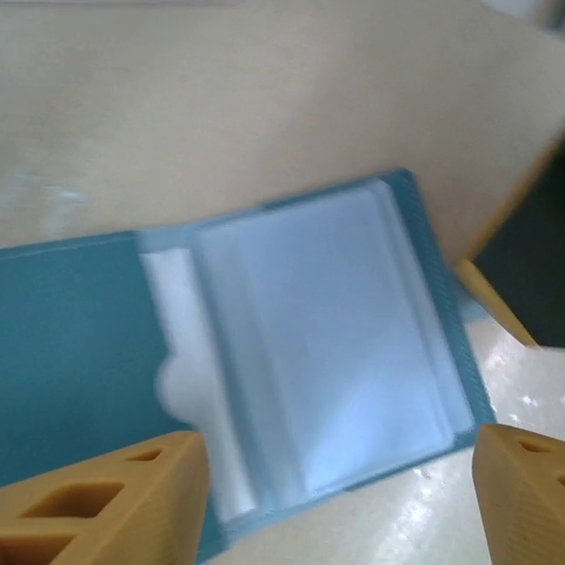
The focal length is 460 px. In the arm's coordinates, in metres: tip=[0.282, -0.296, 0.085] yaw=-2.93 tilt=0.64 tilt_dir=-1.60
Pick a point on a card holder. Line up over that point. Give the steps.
Card holder: pixel (314, 364)
Where the gripper would land: (301, 410)
Offset right in the picture ~ 0.005 m
Offset up in the picture ~ 0.016 m
Picture right, in the arm's axes = (cos(yaw), sin(yaw)) = (cos(-2.93), sin(-2.93)) = (-0.978, -0.210)
Picture up, in the arm's axes = (-sin(yaw), cos(yaw)) = (0.210, -0.978)
Move = offset right * picture right + offset up * picture up = 0.005 * (-0.978, -0.210) + 0.016 * (0.210, -0.978) = (-0.002, -0.017) m
New position = tip + move = (0.282, -0.296) + (-0.002, -0.017) = (0.280, -0.313) m
Length of the move = sqrt((-0.002)**2 + (-0.017)**2) = 0.017 m
Lined up already (within 0.02 m)? 0.017 < 0.02, so yes
